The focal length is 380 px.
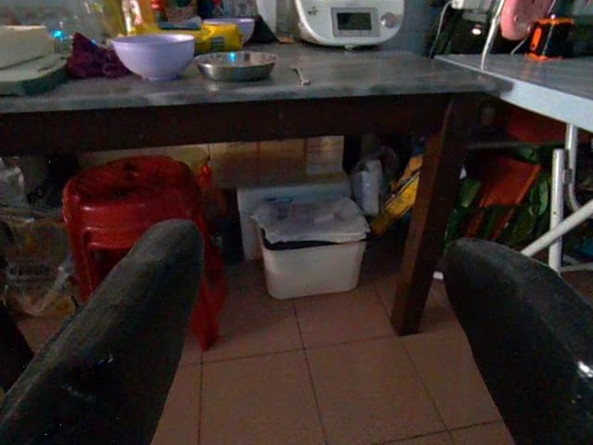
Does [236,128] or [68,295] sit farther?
[68,295]

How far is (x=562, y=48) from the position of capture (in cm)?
88.8

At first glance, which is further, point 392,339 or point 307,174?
point 307,174

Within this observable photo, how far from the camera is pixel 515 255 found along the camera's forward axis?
0.08 metres

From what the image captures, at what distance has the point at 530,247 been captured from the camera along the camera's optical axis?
2.965 feet

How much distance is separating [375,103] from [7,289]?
1151 mm

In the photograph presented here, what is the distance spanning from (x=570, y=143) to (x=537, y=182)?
1.664 ft

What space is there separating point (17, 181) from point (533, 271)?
1.30 meters

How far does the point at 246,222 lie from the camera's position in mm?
1245

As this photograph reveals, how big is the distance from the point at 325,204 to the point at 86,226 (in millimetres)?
649

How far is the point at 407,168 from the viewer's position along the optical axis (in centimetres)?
110.9

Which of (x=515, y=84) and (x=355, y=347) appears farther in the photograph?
(x=355, y=347)

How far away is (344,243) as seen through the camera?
1095 millimetres

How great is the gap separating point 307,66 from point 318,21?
0.815 feet

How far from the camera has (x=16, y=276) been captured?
1.07 m

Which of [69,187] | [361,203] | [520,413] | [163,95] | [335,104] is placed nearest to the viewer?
[520,413]

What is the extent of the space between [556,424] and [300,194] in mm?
1159

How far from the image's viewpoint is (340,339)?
1076mm

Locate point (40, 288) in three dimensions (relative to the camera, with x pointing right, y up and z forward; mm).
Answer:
(-766, -199, 1100)

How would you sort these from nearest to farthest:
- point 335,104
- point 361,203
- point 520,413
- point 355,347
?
point 520,413 < point 335,104 < point 355,347 < point 361,203

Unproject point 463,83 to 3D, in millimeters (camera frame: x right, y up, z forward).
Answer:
(287, 241, 653)

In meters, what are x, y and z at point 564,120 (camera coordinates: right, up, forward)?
(0.427, 0.163, 0.600)

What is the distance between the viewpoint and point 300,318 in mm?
1145
